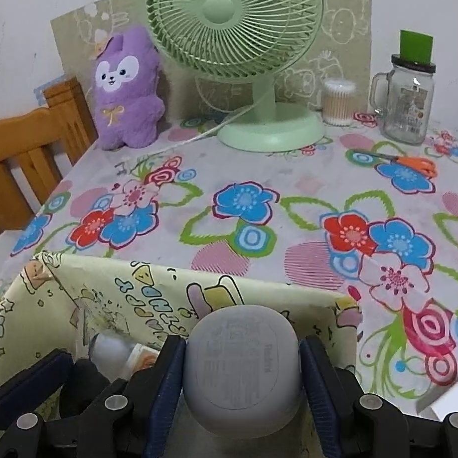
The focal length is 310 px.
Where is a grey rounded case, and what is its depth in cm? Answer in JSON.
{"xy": [243, 374], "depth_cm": 10.1}
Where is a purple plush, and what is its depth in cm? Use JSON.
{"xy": [126, 89], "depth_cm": 41.4}
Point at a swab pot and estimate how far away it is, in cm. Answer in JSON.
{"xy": [338, 102], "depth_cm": 44.0}
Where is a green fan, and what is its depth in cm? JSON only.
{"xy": [233, 10], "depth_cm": 23.9}
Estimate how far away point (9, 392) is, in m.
0.09
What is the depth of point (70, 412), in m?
0.11
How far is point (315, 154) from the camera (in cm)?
40.2
